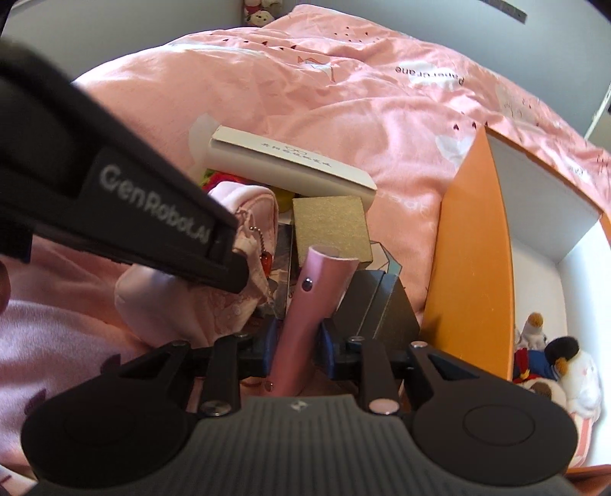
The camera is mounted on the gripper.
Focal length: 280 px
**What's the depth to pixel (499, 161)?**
approx. 24.5 cm

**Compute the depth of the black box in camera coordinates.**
approx. 15.9 cm

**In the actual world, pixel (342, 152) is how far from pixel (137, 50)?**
approx. 142.6 cm

